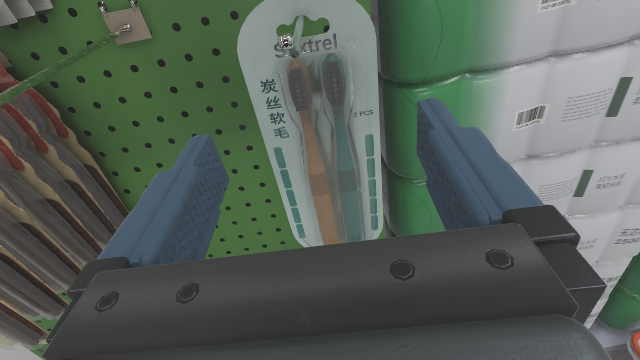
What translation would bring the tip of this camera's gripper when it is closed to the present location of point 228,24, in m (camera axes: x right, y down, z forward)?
(-0.075, -0.114, 0.116)

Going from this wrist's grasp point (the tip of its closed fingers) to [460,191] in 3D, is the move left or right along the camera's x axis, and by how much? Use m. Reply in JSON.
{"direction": "right", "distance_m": 0.043}

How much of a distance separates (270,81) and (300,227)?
13.5 centimetres

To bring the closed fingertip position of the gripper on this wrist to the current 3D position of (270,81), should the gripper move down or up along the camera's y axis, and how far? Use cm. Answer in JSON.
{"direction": "up", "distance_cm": 4.4}

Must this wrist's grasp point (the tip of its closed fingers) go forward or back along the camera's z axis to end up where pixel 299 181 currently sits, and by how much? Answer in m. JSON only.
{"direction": "forward", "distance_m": 0.098}

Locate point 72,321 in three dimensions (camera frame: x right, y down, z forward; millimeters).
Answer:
(-50, 28, 64)

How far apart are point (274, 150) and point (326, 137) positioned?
0.039 metres

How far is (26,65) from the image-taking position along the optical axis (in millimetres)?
275

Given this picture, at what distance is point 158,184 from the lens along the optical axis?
0.388 feet

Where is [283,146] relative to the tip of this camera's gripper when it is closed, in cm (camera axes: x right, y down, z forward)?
(-2.4, -0.7, 7.7)

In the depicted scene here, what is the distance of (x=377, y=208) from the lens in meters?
0.271

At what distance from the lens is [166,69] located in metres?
0.286

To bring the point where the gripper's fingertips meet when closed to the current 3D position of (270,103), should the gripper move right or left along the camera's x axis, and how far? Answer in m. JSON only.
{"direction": "left", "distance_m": 0.030}

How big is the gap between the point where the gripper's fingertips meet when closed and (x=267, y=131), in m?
0.079

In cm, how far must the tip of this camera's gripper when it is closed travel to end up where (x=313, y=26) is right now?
16.8

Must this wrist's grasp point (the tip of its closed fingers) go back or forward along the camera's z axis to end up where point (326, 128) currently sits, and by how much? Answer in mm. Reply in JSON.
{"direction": "forward", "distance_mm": 68}

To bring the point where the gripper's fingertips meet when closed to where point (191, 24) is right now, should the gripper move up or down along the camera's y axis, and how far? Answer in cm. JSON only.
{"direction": "up", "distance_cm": 11.3}

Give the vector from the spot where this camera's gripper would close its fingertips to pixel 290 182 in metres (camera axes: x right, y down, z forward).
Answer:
(-0.021, 0.020, 0.098)

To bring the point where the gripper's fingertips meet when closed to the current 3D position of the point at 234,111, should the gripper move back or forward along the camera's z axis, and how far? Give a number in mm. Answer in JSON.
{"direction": "forward", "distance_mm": 161}
